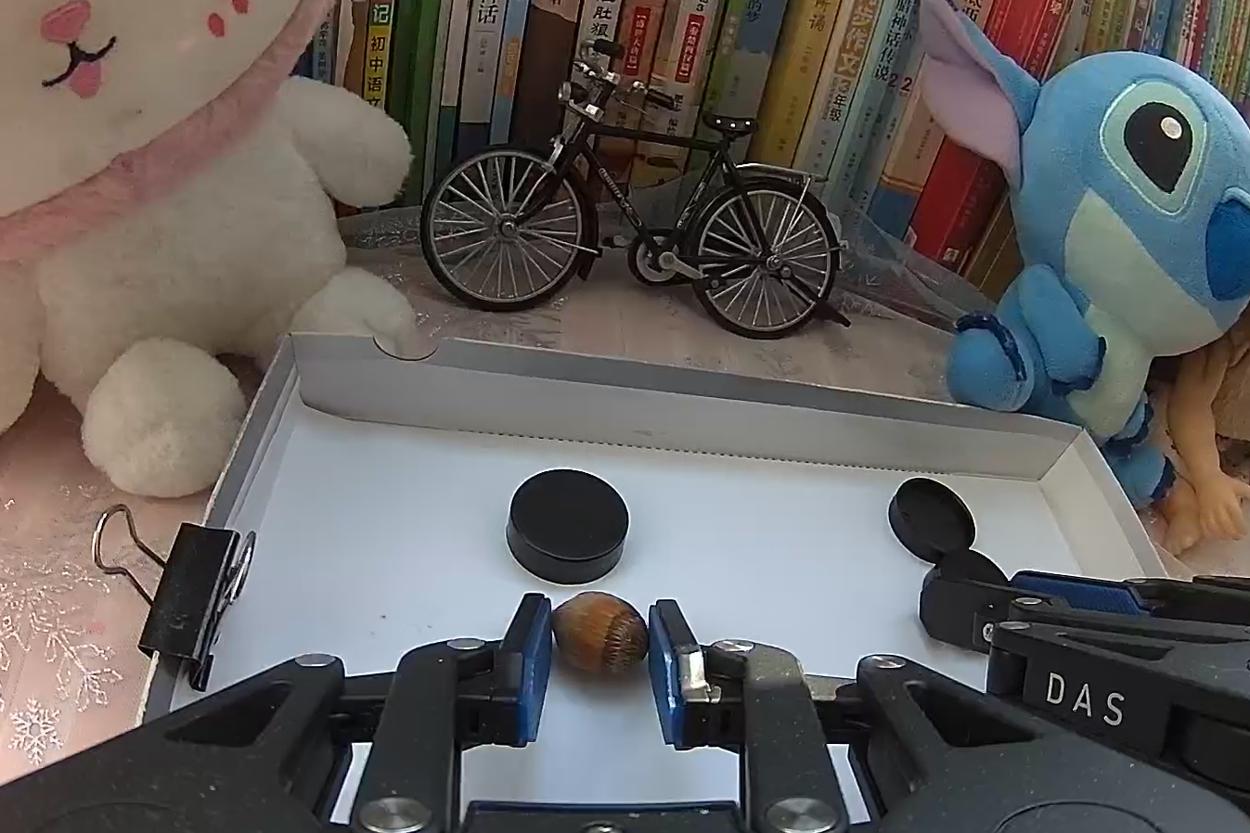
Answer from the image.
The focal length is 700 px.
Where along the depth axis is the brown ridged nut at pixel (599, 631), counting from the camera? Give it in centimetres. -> 15.9 centimetres
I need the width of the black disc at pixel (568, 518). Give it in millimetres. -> 32 millimetres
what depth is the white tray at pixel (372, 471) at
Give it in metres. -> 0.198 metres
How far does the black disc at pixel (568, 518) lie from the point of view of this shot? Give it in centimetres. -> 18.9 centimetres
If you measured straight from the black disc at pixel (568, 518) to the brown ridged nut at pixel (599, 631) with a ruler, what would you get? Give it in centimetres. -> 3.9 centimetres
